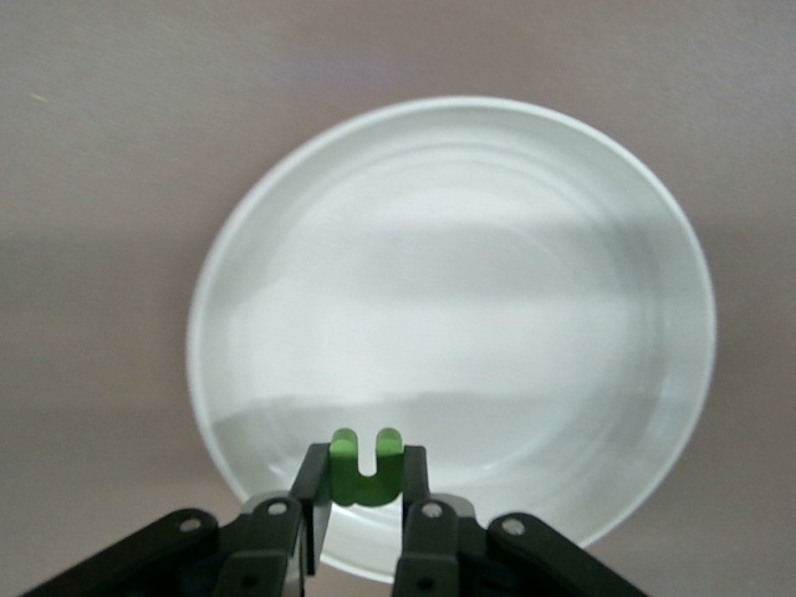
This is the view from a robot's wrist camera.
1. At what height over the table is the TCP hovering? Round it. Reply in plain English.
The tips are 2 inches up.
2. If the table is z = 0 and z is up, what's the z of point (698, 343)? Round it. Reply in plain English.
Its height is 1 inch.
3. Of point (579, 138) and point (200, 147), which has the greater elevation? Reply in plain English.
Point (579, 138) is higher.
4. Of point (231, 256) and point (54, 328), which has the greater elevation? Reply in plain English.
Point (231, 256) is higher.
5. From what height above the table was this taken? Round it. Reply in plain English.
It's 8 inches up.
